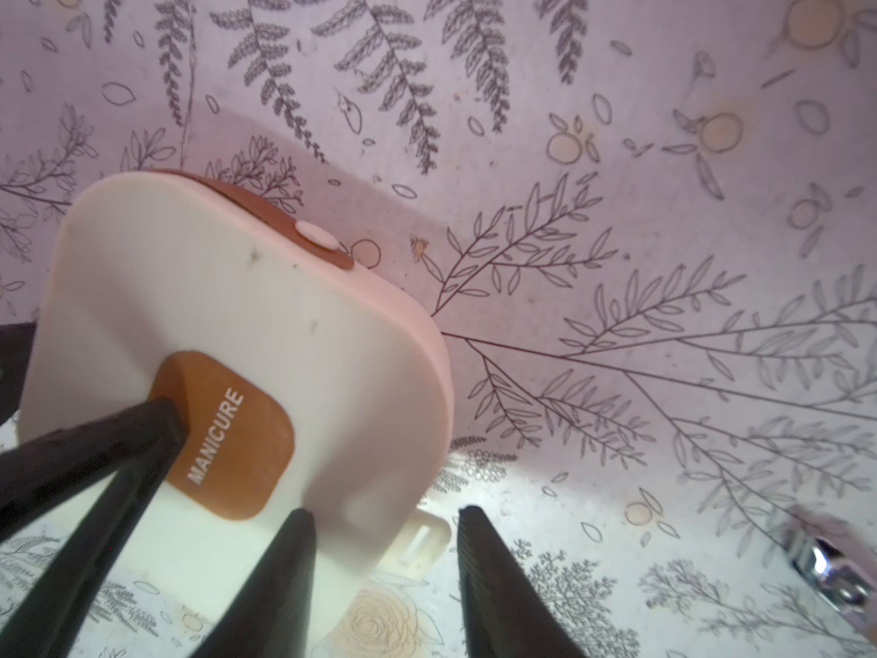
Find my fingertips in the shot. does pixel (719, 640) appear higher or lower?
lower
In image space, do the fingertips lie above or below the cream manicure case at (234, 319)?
below
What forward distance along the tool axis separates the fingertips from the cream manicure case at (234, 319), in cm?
1.6 centimeters
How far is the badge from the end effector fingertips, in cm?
4.6 centimeters
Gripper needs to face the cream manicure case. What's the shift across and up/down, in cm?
left 3.7 centimeters and up 4.9 centimeters
